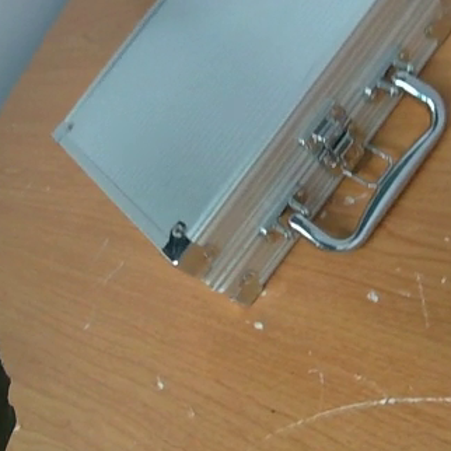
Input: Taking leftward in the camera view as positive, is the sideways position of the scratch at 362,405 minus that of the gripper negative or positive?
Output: negative
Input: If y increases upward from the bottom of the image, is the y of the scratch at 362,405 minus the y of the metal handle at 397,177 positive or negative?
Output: negative
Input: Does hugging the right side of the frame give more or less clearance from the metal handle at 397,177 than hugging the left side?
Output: less
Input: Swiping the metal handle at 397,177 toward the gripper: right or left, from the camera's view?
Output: left
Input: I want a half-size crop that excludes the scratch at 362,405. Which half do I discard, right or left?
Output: right
